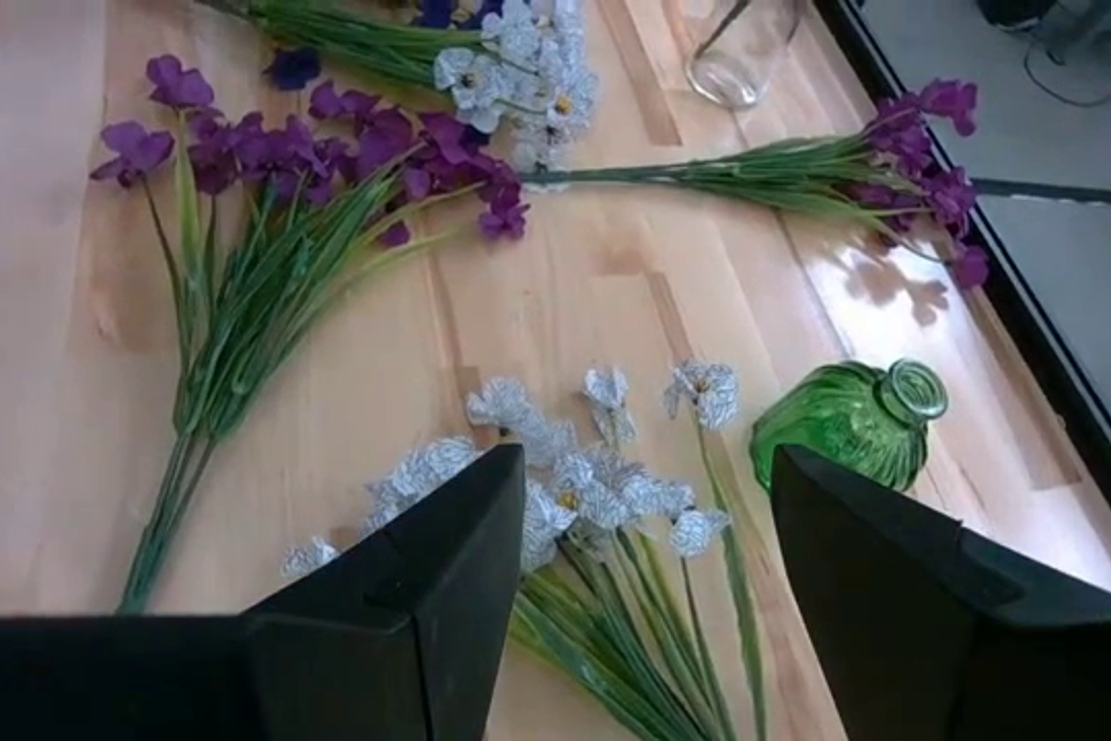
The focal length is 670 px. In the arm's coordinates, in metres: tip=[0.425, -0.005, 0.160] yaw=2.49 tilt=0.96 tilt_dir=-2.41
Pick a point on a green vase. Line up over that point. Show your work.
Green vase: pixel (852, 422)
Spot straight below the gripper: (511, 653)
Error right in the picture ≈ 0.127 m
Error up in the picture ≈ 0.086 m
Picture right, in the arm's axes = (cos(yaw), sin(yaw)) = (cos(2.49), sin(2.49)) = (-0.795, 0.606)
Picture up, in the arm's axes = (-sin(yaw), cos(yaw)) = (-0.606, -0.795)
Move = error right × picture right + error up × picture up = 0.127 × (-0.795, 0.606) + 0.086 × (-0.606, -0.795) = (-0.153, 0.009) m
New position = tip + move = (0.425, -0.005) + (-0.153, 0.009) = (0.272, 0.004) m
Length of the move = √((-0.153)² + 0.009²) = 0.153 m
Lined up before the move (within 0.02 m)? 0.153 ≥ 0.02, so no
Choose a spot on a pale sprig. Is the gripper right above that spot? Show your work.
Pale sprig: pixel (564, 495)
Spot straight below the gripper: (511, 653)
Error right in the picture ≈ 0.009 m
Error up in the picture ≈ 0.044 m
Picture right, in the arm's axes = (cos(yaw), sin(yaw)) = (cos(2.49), sin(2.49)) = (-0.795, 0.606)
Picture up, in the arm's axes = (-sin(yaw), cos(yaw)) = (-0.606, -0.795)
Move = error right × picture right + error up × picture up = 0.009 × (-0.795, 0.606) + 0.044 × (-0.606, -0.795) = (-0.034, -0.030) m
New position = tip + move = (0.425, -0.005) + (-0.034, -0.030) = (0.391, -0.035) m
Length of the move = √((-0.034)² + (-0.030)²) = 0.045 m
Lined up (within 0.02 m)? 0.045 ≥ 0.02, so no
